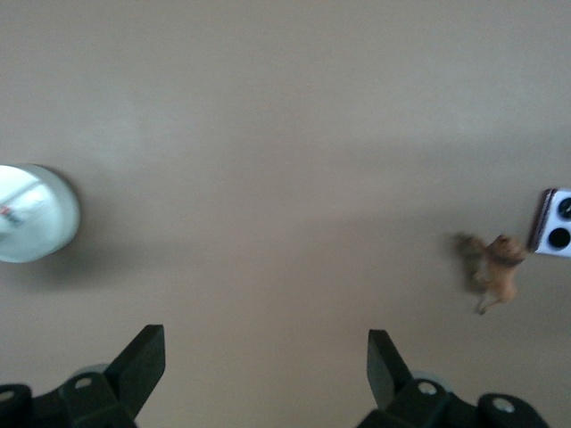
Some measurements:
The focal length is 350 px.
> Point to the lion statue.
x=495, y=267
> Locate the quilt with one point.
No quilt in view.
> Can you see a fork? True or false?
False.
